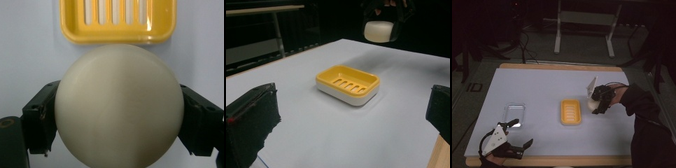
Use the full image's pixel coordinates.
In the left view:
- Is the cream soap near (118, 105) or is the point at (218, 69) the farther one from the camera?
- the point at (218, 69)
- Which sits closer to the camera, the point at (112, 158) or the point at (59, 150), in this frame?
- the point at (112, 158)
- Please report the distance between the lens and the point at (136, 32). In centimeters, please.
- 19.6 centimetres
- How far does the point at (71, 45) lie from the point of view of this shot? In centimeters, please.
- 19.9 centimetres
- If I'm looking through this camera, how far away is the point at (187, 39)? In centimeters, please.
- 22.1 centimetres
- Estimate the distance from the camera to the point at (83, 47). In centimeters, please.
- 20.1 centimetres
